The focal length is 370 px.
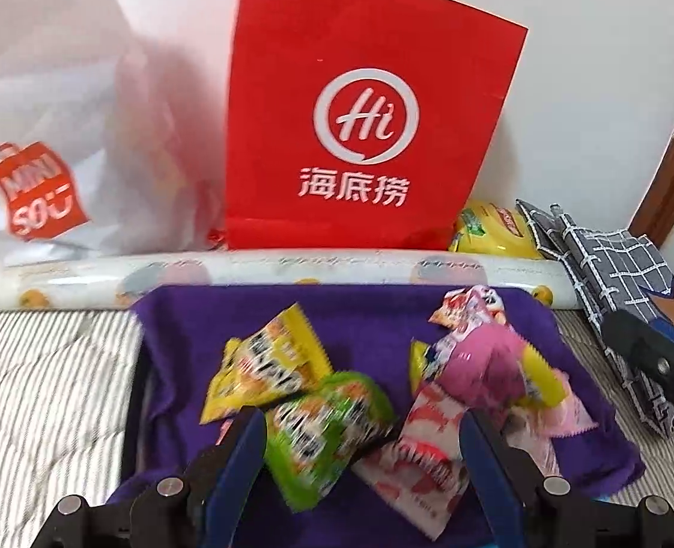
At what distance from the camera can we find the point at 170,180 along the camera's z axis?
0.296 m

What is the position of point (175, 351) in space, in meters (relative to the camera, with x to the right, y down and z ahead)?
(-0.112, 0.050, 0.233)

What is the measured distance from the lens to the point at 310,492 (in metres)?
0.162

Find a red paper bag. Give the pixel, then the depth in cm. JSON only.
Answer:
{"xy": [364, 117], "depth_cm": 28.3}

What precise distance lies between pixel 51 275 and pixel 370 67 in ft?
1.019

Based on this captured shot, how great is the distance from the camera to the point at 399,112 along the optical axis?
28.1cm

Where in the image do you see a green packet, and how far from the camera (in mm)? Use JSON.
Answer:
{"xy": [325, 436], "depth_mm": 172}

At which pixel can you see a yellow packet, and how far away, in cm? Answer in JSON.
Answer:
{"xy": [265, 367], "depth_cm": 20.2}

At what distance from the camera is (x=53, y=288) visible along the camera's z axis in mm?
246

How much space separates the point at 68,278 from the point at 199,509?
276mm

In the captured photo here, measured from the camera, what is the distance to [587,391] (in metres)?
0.229

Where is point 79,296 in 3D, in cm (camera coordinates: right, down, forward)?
(-21.6, 1.2, 25.5)

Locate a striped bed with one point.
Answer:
[21,412]

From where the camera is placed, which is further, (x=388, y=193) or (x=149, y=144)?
(x=388, y=193)

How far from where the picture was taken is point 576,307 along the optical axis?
1.199 ft

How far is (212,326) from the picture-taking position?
0.261m

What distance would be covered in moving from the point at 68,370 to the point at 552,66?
59.3 centimetres

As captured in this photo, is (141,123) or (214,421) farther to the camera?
(141,123)

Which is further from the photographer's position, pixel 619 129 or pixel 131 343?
pixel 619 129

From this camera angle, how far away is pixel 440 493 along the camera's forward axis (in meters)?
0.174

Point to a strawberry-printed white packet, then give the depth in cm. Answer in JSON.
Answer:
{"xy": [421, 472], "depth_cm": 18.2}

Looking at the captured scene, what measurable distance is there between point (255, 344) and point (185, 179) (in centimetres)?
19.6

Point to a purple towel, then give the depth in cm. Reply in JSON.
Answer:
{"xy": [310, 538], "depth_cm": 15.8}
